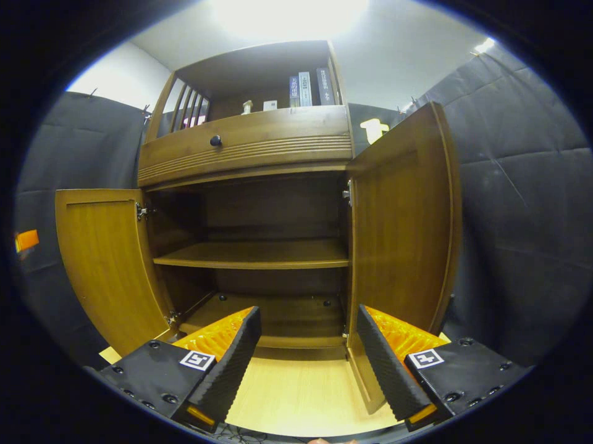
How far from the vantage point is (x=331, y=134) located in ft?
1.15

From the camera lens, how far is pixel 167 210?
51.4 cm

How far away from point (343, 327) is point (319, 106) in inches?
25.68

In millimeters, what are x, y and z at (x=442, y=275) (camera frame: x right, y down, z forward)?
(98, 41, 102)

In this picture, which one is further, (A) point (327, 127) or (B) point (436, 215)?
(A) point (327, 127)

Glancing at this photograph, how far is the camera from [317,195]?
2.280ft

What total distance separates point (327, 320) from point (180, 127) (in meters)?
0.94

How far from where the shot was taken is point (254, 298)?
721mm

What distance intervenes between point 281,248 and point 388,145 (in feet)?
1.34

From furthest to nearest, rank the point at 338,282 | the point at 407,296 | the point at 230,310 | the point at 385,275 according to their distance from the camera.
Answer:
the point at 338,282 → the point at 230,310 → the point at 385,275 → the point at 407,296

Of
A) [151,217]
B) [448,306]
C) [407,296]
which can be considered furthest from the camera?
[151,217]

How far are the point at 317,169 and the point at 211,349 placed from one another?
35.3cm

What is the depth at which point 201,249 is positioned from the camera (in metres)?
0.55

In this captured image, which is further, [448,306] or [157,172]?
[157,172]

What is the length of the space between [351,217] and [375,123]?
114.6 cm

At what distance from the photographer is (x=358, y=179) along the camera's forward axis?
0.30 meters

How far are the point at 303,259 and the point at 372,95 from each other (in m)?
1.44

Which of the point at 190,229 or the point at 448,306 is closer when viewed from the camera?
the point at 448,306

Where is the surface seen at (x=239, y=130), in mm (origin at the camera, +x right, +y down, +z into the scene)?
(-126, -224, 374)

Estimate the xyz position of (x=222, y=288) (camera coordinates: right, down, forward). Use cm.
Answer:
(-32.8, 32.6, 78.3)

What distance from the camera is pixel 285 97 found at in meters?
0.65

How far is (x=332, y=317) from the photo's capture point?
21.89 inches

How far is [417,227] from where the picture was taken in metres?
0.14
